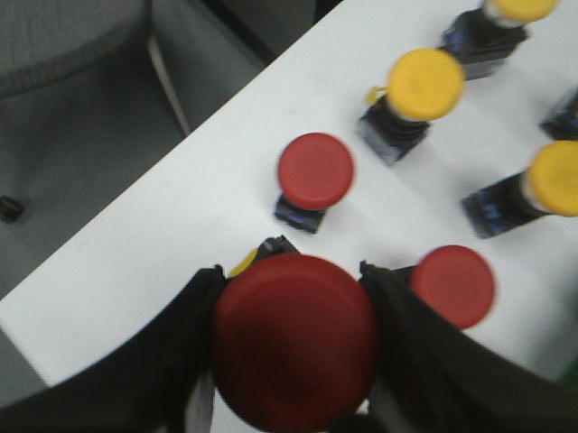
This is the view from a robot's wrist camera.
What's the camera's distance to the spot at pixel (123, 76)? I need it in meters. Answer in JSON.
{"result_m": 1.119}
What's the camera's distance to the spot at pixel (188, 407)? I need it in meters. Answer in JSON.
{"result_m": 0.085}
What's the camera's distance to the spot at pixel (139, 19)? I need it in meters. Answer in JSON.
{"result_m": 0.653}
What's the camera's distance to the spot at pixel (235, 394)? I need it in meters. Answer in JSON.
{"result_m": 0.097}
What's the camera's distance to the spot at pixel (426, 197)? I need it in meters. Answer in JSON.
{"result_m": 0.286}
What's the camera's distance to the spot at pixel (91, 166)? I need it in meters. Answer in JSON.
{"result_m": 1.061}
